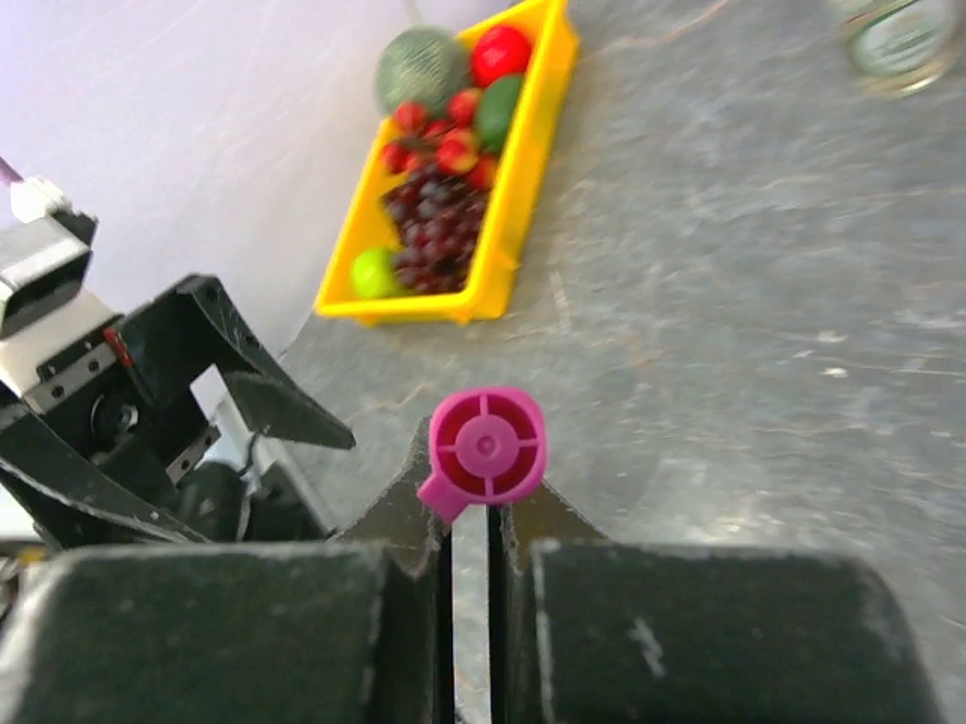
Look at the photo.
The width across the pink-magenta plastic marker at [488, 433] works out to 1.8cm.
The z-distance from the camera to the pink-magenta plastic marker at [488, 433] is 9.0cm.
